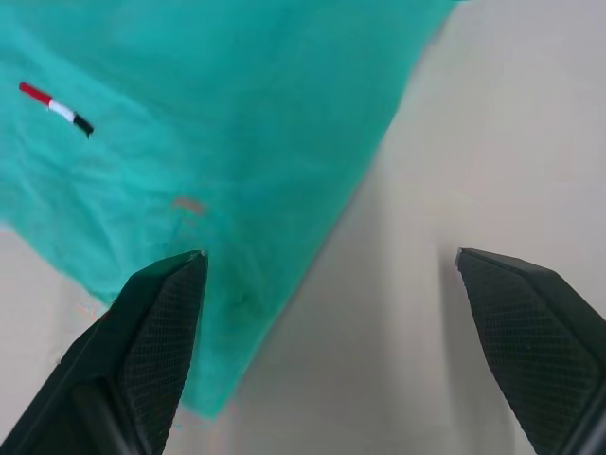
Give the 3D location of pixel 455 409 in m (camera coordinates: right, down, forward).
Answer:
(0.040, 0.048, 0.097)

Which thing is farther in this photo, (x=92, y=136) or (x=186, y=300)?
(x=92, y=136)

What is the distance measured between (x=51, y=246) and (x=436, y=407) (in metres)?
0.118

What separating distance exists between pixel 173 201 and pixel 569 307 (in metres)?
0.098

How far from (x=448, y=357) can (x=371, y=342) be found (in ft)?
0.069

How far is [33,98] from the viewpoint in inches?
4.68

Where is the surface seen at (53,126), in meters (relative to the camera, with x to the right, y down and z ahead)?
(-0.080, -0.033, 0.117)

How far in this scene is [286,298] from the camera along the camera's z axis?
0.103 m

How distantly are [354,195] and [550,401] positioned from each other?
0.222 ft

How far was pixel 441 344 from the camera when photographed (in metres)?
0.102

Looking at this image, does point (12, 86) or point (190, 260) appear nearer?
point (190, 260)

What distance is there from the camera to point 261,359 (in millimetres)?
100

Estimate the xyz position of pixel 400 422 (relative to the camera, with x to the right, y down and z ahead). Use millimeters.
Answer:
(26, 51, 97)

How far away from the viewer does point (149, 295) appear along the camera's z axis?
6.9cm

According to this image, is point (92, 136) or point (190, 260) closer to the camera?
point (190, 260)

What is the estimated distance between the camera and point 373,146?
112mm

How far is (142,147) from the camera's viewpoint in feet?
0.361

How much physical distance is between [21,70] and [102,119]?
0.118 ft

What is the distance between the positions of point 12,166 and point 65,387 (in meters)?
0.091

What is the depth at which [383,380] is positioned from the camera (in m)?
0.100

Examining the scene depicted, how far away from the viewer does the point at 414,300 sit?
0.105 meters
